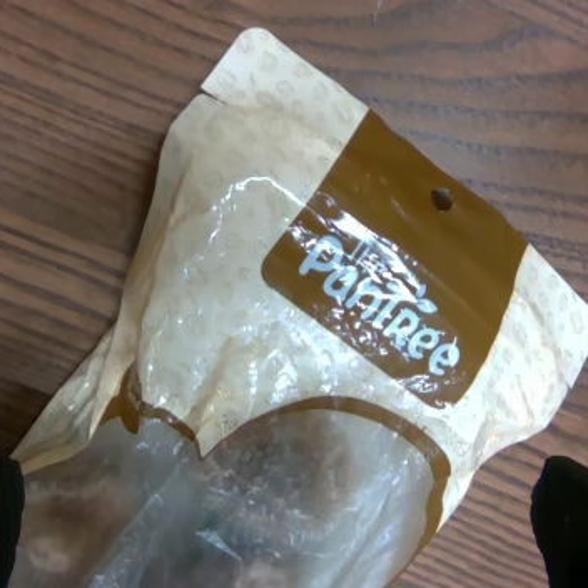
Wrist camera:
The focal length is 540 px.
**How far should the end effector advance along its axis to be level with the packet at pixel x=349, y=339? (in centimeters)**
Around 6.0 cm forward.

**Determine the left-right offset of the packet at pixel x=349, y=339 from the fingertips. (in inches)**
My estimate is 0.9 in to the right.

